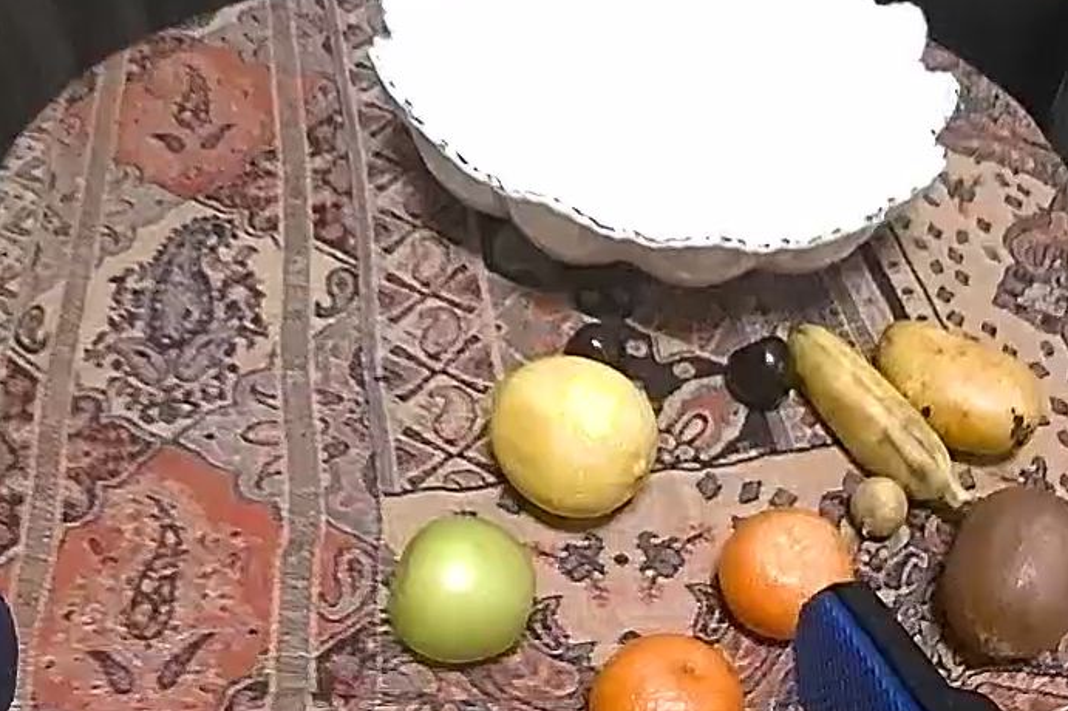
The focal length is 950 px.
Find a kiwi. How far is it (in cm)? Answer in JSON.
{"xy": [1020, 572], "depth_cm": 26.5}
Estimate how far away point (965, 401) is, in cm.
32.7
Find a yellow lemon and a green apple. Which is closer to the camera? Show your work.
Yellow lemon: pixel (574, 436), depth ~ 31.4 cm
Green apple: pixel (464, 592), depth ~ 28.6 cm
Depths: 28.6 < 31.4
Closer: green apple
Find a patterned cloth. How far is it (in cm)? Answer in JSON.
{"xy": [166, 534], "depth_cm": 34.7}
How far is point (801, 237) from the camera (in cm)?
34.9
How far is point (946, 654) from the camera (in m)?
0.291
